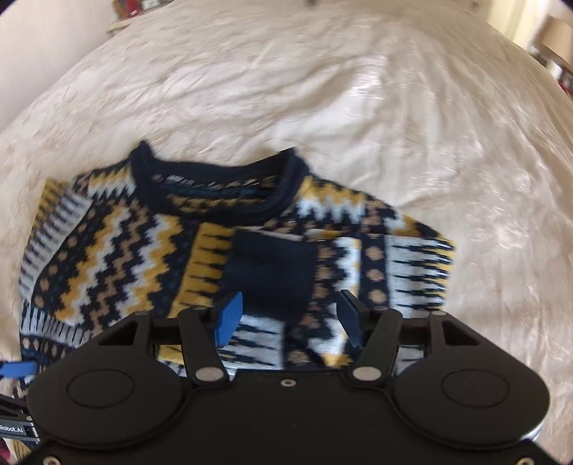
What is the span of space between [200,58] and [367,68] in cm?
29.8

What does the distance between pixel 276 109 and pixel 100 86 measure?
1.314ft

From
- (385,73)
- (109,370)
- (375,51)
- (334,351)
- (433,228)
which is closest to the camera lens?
(109,370)

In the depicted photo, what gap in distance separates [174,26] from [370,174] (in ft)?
2.28

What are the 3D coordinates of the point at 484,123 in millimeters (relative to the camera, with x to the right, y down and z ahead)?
(317, -183, 320)

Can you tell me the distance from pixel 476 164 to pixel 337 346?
28.0cm

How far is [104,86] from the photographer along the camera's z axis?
0.37 metres

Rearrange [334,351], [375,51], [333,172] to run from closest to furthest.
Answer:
1. [334,351]
2. [333,172]
3. [375,51]

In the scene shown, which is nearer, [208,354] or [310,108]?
[208,354]

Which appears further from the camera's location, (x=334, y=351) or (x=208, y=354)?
(x=334, y=351)

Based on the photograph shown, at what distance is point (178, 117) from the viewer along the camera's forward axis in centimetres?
30.3

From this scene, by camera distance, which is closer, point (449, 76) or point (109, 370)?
point (109, 370)

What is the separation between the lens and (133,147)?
27.8 cm

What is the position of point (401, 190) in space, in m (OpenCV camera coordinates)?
(0.109, -0.045, 0.245)

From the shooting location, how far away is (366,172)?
25.5cm

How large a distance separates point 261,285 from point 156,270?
90 millimetres

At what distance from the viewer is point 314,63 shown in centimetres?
38.0

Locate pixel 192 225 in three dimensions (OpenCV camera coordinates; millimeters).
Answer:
(-85, -10, 224)

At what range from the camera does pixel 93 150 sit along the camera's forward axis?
0.914ft

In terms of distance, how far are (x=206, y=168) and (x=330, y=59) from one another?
12.47 inches

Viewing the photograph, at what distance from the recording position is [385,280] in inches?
8.00

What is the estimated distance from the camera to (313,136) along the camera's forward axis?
0.28 metres

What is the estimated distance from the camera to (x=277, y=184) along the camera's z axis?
0.788ft
